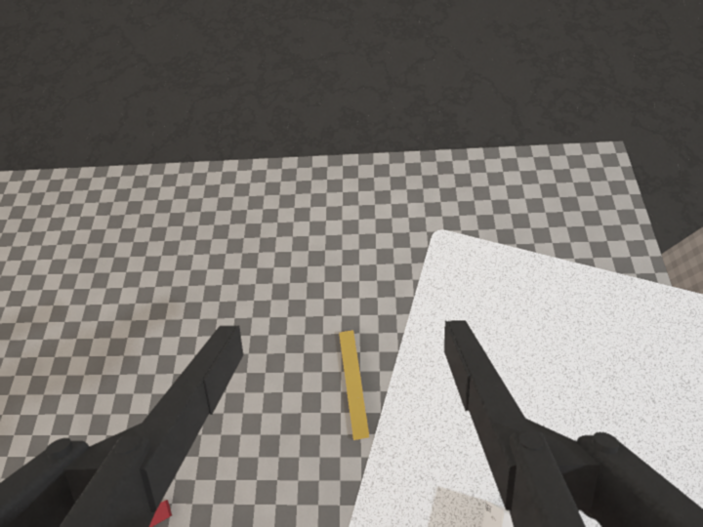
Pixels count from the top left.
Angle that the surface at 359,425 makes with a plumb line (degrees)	90
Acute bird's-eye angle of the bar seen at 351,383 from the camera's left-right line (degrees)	82
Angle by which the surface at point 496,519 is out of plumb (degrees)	0
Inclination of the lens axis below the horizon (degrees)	66
